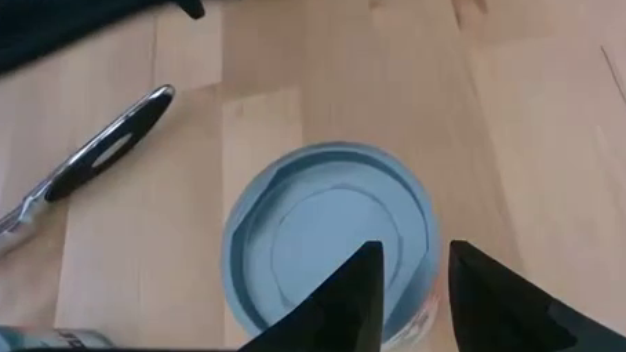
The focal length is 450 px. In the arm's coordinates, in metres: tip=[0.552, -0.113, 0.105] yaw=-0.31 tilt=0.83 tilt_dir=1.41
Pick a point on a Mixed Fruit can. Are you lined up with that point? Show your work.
Mixed Fruit can: at (328, 249)
Spot straight below the gripper: (418, 276)
Offset right in the image ≈ -0.026 m
Offset up in the image ≈ 0.009 m
Image right, in the arm's axes = (cos(yaw), sin(yaw)) = (cos(-0.31), sin(-0.31)) = (0.952, -0.305)
Image up, in the arm's axes = (-sin(yaw), cos(yaw)) = (0.305, 0.952)
Move = offset right × image right + offset up × image up = -0.026 × (0.952, -0.305) + 0.009 × (0.305, 0.952) = (-0.022, 0.016) m
New position = tip + move = (0.552, -0.113) + (-0.022, 0.016) = (0.530, -0.097) m
Length of the move = √((-0.022)² + 0.016²) = 0.027 m
Lined up (within 0.02 m)? 0.027 ≥ 0.02, so no
